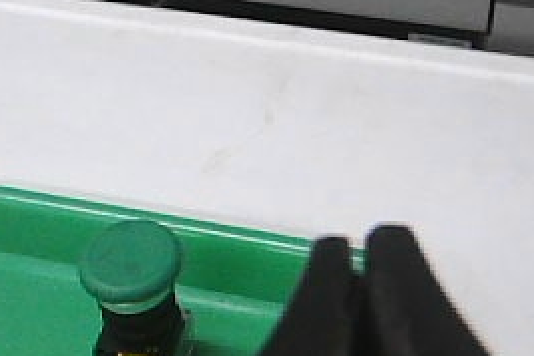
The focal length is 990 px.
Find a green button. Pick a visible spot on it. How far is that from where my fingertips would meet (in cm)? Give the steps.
Where the fingertips would meet: at (378, 308), depth ≈ 11.7 cm
Green button: at (129, 266), depth ≈ 37.5 cm
Forward = object depth − fingertip depth = 37.5 − 11.7 = 25.8 cm
Right of the fingertips ≈ -8.8 cm
Down from the fingertips ≈ 5.5 cm
Distance = √(forward² + right² + down²) = √(25.8² + (-8.8)² + 5.5²) = 27.8 cm
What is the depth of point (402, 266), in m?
0.102
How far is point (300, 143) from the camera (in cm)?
54.0
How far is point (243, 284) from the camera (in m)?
0.456
